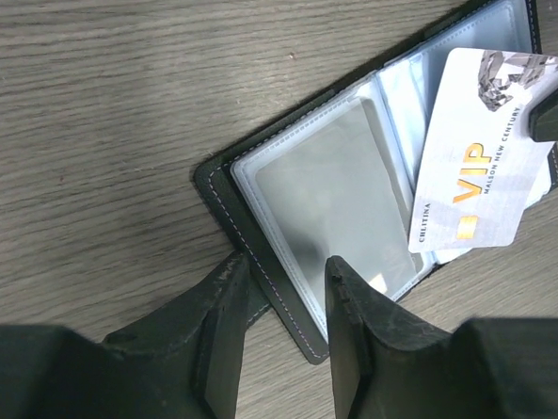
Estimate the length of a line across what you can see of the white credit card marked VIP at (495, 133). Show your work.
Actual span ~ 8.4 cm
Opposite edges: (463, 248), (519, 53)
Apparent span = sqrt((519 - 463)**2 + (248 - 53)**2) = 203 px
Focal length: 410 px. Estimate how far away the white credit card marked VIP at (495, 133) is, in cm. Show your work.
Depth = focal length * actual span / apparent span = 410 * 8.4 / 203 = 17.0 cm
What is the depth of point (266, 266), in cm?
14.9
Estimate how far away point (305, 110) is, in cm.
14.1
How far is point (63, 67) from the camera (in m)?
0.110
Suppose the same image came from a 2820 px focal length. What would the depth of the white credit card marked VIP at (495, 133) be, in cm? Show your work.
Depth = focal length * actual span / apparent span = 2820 * 8.4 / 203 = 116.7 cm
